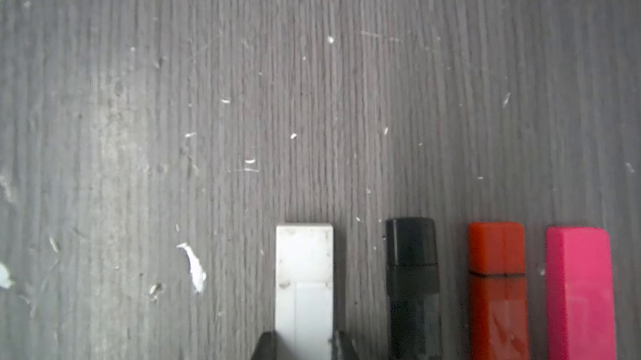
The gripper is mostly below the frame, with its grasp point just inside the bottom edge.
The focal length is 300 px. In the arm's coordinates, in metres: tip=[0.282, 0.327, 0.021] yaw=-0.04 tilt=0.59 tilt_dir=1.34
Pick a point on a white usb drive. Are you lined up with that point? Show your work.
White usb drive: at (305, 276)
Going straight down, the gripper lands at: (308, 346)
Gap right in the image ≈ -0.002 m
Gap up in the image ≈ 0.021 m
Image right, in the arm's axes = (cos(yaw), sin(yaw)) = (cos(-0.04), sin(-0.04)) = (0.999, -0.040)
Image up, in the arm's axes = (-sin(yaw), cos(yaw)) = (0.040, 0.999)
Move = gap right * image right + gap up * image up = -0.002 * (0.999, -0.040) + 0.021 * (0.040, 0.999) = (-0.001, 0.021) m
New position = tip + move = (0.282, 0.327) + (-0.001, 0.021) = (0.281, 0.348) m
Length of the move = sqrt((-0.001)^2 + 0.021^2) = 0.021 m
Lined up (within 0.02 m)? 0.021 >= 0.02, so no
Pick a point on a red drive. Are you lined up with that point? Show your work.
Red drive: at (499, 308)
Going straight down, the gripper lands at: (308, 346)
Gap right in the image ≈ 0.065 m
Gap up in the image ≈ 0.010 m
Image right, in the arm's axes = (cos(yaw), sin(yaw)) = (cos(-0.04), sin(-0.04)) = (0.999, -0.040)
Image up, in the arm's axes = (-sin(yaw), cos(yaw)) = (0.040, 0.999)
Move = gap right * image right + gap up * image up = 0.065 * (0.999, -0.040) + 0.010 * (0.040, 0.999) = (0.065, 0.007) m
New position = tip + move = (0.282, 0.327) + (0.065, 0.007) = (0.347, 0.334) m
Length of the move = sqrt(0.065^2 + 0.007^2) = 0.065 m
Lined up (within 0.02 m)? 0.065 >= 0.02, so no
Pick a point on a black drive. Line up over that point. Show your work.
Black drive: at (412, 304)
Going straight down, the gripper lands at: (308, 346)
Gap right in the image ≈ 0.034 m
Gap up in the image ≈ 0.011 m
Image right, in the arm's axes = (cos(yaw), sin(yaw)) = (cos(-0.04), sin(-0.04)) = (0.999, -0.040)
Image up, in the arm's axes = (-sin(yaw), cos(yaw)) = (0.040, 0.999)
Move = gap right * image right + gap up * image up = 0.034 * (0.999, -0.040) + 0.011 * (0.040, 0.999) = (0.034, 0.010) m
New position = tip + move = (0.282, 0.327) + (0.034, 0.010) = (0.316, 0.337) m
Length of the move = sqrt(0.034^2 + 0.010^2) = 0.035 m
Lined up already (within 0.02 m)? 0.035 >= 0.02, so no
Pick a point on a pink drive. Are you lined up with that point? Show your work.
Pink drive: at (580, 313)
Going straight down, the gripper lands at: (308, 346)
Gap right in the image ≈ 0.094 m
Gap up in the image ≈ 0.008 m
Image right, in the arm's axes = (cos(yaw), sin(yaw)) = (cos(-0.04), sin(-0.04)) = (0.999, -0.040)
Image up, in the arm's axes = (-sin(yaw), cos(yaw)) = (0.040, 0.999)
Move = gap right * image right + gap up * image up = 0.094 * (0.999, -0.040) + 0.008 * (0.040, 0.999) = (0.094, 0.004) m
New position = tip + move = (0.282, 0.327) + (0.094, 0.004) = (0.376, 0.331) m
Length of the move = sqrt(0.094^2 + 0.004^2) = 0.094 m
Lined up (within 0.02 m)? 0.094 >= 0.02, so no
